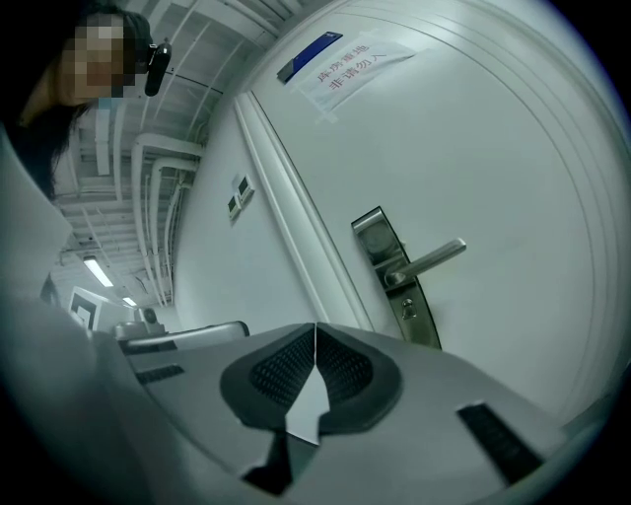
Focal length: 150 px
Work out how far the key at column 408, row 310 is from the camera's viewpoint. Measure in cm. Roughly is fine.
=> Roughly 26 cm.
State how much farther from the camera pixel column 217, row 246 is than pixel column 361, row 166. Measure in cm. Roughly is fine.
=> Roughly 44 cm.
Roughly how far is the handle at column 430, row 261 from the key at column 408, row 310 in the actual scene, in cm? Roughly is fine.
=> Roughly 13 cm.
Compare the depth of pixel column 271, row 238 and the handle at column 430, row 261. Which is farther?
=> Pixel column 271, row 238.
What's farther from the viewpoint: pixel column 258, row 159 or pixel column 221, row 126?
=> Pixel column 221, row 126.
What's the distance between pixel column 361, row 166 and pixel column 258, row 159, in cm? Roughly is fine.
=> Roughly 34 cm.
